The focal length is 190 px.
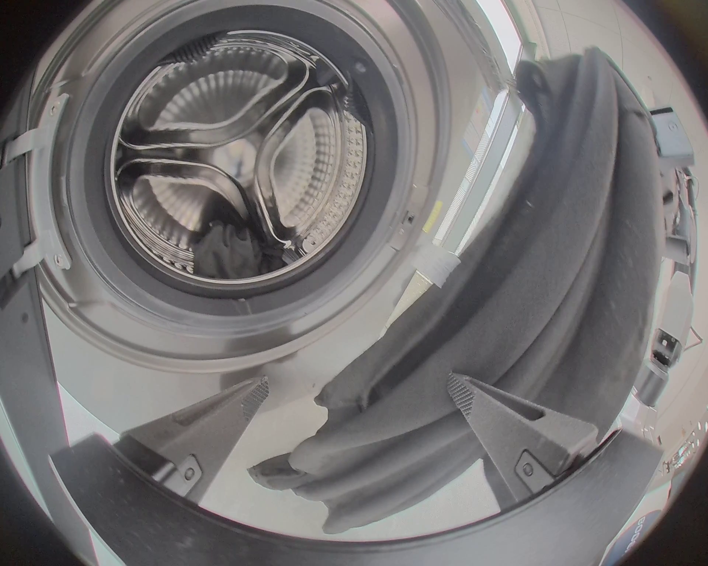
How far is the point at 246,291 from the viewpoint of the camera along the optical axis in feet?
0.810

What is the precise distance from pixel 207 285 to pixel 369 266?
223 millimetres

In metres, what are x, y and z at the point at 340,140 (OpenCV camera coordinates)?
(-0.032, -0.350, 0.406)

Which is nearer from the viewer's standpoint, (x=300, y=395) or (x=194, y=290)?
(x=194, y=290)

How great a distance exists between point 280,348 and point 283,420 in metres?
0.257

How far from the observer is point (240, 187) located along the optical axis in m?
0.336

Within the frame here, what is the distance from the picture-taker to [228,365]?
0.211 meters

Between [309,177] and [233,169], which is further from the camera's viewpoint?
[309,177]

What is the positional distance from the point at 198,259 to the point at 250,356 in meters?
0.162

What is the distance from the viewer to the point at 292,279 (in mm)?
277

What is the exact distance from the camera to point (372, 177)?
23.3 cm

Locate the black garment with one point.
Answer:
[554, 258]

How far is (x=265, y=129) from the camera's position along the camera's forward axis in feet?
0.956

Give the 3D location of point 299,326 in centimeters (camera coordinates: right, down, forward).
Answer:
(-7.6, 6.1, 26.0)

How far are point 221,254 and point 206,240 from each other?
33mm

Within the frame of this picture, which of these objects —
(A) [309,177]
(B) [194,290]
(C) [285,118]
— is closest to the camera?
(B) [194,290]

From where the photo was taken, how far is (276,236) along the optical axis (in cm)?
47.2

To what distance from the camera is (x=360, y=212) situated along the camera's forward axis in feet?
0.856
